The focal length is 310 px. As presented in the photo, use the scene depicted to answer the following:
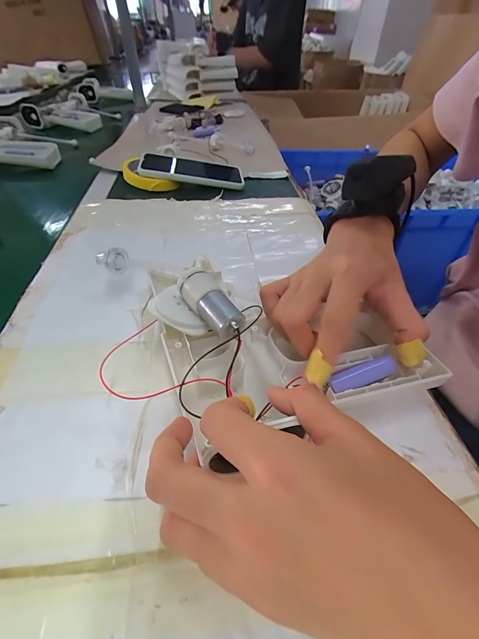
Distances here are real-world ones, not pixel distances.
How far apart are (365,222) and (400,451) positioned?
0.581ft

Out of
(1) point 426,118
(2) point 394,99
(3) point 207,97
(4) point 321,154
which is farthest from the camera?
(2) point 394,99

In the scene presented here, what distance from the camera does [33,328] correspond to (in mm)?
263

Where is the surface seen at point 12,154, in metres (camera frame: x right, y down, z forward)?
(-0.454, -0.329, 0.611)

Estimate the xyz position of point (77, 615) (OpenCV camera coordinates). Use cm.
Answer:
(-7.3, 13.3, 13.7)

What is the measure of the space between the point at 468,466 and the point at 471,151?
9.94 inches

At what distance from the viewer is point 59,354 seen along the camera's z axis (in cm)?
24.0

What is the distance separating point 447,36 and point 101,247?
136.3 centimetres

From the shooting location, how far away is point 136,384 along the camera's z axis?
230mm

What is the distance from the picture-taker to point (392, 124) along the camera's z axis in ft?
3.781

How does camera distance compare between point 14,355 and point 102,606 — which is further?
point 14,355

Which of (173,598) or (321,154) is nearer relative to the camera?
(173,598)

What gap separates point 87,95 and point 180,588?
140.1 cm

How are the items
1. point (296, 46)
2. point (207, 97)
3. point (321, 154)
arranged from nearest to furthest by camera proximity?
point (321, 154) < point (207, 97) < point (296, 46)

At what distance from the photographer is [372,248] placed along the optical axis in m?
0.226

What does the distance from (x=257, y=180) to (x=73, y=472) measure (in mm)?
497

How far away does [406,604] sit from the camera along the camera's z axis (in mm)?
92

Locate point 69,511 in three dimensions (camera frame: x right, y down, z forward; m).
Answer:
(-0.092, 0.104, 0.165)

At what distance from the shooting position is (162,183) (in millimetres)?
484

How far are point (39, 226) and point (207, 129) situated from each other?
52.5cm

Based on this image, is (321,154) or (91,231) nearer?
(91,231)

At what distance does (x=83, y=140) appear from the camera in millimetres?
792

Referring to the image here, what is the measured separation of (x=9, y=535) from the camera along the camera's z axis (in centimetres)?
15.7
